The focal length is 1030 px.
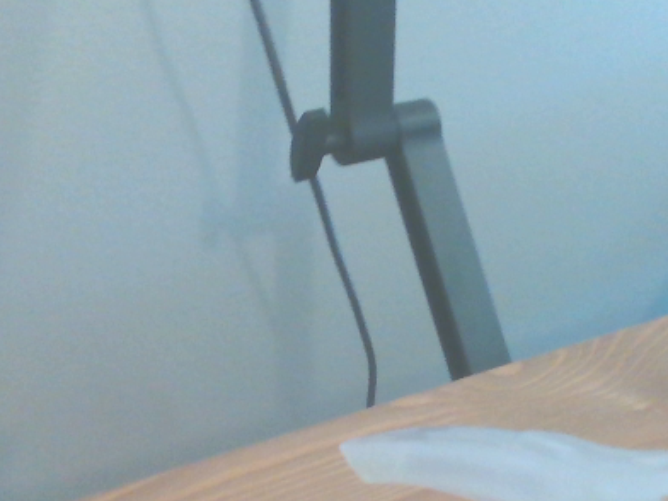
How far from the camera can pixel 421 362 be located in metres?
0.850

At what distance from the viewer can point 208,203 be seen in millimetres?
675

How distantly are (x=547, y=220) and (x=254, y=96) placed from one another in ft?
1.032

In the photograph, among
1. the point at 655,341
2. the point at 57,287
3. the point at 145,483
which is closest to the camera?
the point at 145,483

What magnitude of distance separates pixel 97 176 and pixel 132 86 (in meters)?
0.060

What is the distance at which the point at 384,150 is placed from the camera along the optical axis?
0.502m

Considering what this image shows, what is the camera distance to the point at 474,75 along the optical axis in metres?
0.736

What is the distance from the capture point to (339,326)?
2.592 ft

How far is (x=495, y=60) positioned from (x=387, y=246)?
15.4cm

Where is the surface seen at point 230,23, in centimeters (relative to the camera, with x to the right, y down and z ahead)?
(-6.1, -13.4, 61.5)

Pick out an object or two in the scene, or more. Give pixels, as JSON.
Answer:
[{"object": "white pump nozzle", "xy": [537, 474]}]

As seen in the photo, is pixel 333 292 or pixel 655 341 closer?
pixel 655 341

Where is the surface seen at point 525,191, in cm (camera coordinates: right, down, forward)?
(15.3, -4.7, 82.3)

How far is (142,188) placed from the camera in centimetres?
64.6

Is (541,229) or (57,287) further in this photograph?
(541,229)

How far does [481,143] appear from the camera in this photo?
0.774m

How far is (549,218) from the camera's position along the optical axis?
85.4cm

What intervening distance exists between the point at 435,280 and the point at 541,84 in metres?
0.338
